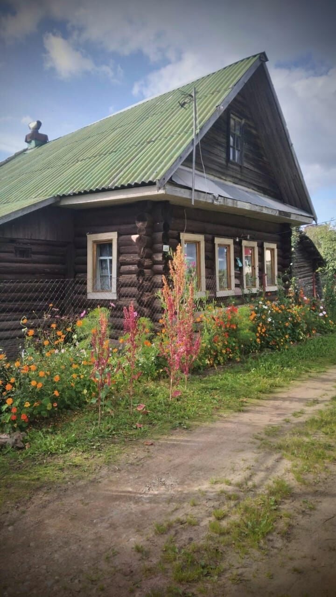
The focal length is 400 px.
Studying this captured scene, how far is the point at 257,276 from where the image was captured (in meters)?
13.1

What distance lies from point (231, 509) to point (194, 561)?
68cm

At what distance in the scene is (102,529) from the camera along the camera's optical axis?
3.05 meters

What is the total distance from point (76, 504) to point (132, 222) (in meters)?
6.92

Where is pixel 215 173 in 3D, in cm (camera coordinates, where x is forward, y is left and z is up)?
(1145, -134, 356)

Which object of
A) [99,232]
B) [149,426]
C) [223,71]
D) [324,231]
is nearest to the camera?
[149,426]

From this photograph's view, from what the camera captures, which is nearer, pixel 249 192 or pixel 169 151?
pixel 169 151

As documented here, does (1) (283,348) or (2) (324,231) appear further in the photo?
(2) (324,231)

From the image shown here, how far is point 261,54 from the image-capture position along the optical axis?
35.8 ft

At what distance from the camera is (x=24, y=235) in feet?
31.3

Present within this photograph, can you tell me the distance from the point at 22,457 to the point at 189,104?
9.70 metres

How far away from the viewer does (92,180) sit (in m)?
9.48

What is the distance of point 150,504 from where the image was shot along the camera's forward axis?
3.38 m

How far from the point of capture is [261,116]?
12.6 meters

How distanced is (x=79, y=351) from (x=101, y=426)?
64.1 inches

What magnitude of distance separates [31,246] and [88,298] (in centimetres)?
186

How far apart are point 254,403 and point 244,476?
235 cm

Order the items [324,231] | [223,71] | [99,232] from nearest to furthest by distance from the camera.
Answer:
[99,232] < [223,71] < [324,231]

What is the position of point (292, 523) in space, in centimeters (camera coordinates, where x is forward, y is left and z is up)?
(307, -95, -172)

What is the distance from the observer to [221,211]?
11.3 metres

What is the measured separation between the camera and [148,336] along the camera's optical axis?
26.6 ft

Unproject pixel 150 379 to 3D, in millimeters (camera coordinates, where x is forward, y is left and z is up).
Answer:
(6906, 292, -1386)
